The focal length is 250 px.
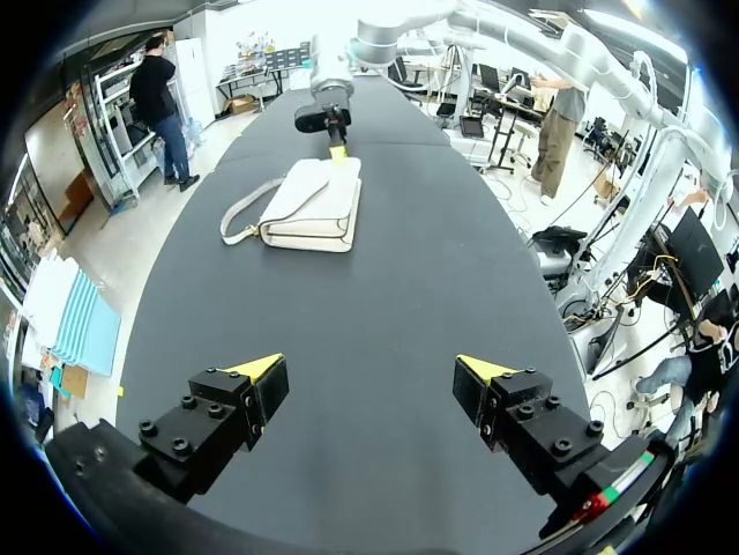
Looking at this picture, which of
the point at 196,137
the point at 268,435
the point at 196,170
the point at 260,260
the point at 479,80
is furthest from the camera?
the point at 196,137

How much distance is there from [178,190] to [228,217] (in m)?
2.645

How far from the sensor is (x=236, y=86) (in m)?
3.362

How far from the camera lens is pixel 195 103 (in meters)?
2.749

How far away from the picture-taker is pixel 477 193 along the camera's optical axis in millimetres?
464

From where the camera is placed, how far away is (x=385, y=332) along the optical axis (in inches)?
11.25

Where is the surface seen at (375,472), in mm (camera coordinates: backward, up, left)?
(-189, -199, -7)

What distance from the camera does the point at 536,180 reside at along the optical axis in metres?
1.924

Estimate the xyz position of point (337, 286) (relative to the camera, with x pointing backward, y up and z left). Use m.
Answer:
(-0.325, -0.014, 0.042)

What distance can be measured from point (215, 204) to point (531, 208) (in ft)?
6.819

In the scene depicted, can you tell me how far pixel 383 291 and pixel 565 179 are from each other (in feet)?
10.405

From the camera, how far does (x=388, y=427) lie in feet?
0.720

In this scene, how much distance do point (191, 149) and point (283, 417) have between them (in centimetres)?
402.5

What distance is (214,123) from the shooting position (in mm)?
3588

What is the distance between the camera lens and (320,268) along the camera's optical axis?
34.1 centimetres

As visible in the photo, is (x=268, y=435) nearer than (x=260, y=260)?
Yes

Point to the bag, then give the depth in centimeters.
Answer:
[312, 201], 34.7 centimeters

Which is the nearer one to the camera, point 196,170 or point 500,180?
point 500,180
